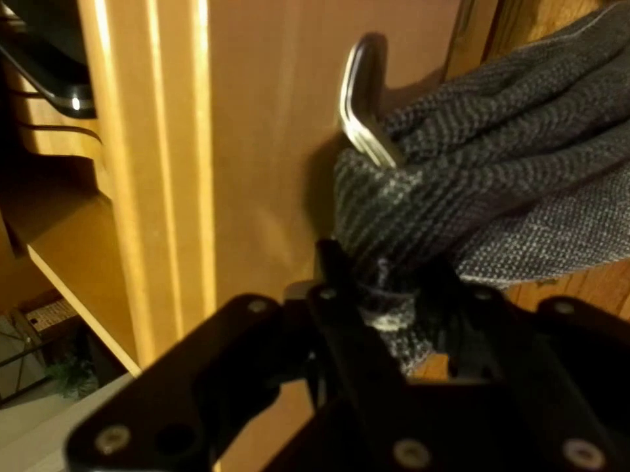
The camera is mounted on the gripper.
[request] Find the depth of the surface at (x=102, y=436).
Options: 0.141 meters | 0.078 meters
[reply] 0.078 meters
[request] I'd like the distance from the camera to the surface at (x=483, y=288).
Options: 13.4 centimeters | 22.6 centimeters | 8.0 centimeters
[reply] 13.4 centimeters
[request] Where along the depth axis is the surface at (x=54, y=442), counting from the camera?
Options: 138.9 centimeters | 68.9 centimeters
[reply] 138.9 centimeters
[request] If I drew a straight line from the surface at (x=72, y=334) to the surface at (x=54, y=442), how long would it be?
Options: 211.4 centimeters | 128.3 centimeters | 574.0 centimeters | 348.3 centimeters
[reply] 211.4 centimeters
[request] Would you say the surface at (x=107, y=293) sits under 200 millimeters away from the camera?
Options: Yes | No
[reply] No
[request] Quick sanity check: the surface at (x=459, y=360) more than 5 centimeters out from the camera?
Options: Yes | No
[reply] Yes
